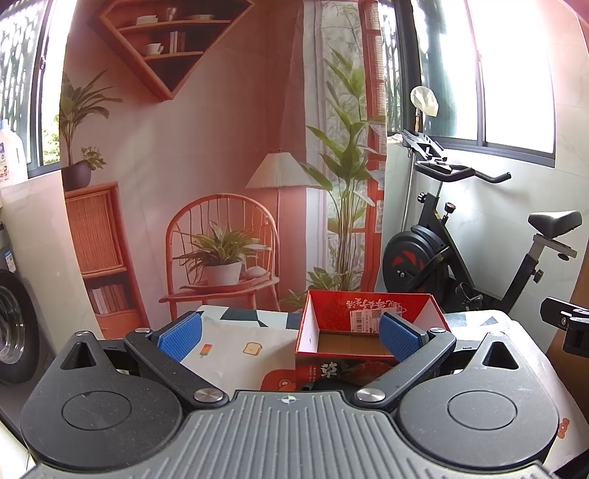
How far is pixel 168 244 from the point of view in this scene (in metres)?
0.873

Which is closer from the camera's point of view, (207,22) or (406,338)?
(406,338)

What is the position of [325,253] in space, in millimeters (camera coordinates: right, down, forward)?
(145, 21, 1128)

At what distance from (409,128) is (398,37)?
74.2 centimetres

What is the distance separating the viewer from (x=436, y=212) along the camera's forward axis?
1.199m

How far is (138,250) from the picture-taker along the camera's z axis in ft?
2.734

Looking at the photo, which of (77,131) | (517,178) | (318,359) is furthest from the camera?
(517,178)

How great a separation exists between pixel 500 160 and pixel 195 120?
1361mm

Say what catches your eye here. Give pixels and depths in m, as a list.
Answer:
- exercise bike [415, 261]: 1.335 m
- red cardboard box [353, 313]: 0.646 m
- patterned cloth [236, 346]: 0.644 m

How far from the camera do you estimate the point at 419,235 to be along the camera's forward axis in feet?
4.257

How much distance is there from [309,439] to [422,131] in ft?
6.299

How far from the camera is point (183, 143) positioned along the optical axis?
78.7 centimetres

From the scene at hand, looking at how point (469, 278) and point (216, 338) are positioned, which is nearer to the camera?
point (216, 338)

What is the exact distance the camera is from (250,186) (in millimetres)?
923

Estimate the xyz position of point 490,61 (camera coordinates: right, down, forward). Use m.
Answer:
(1.153, -1.075, 0.978)

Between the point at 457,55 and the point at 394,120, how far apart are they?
69.3 centimetres

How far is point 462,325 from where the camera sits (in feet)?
2.198

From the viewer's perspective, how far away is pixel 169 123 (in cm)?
74.9
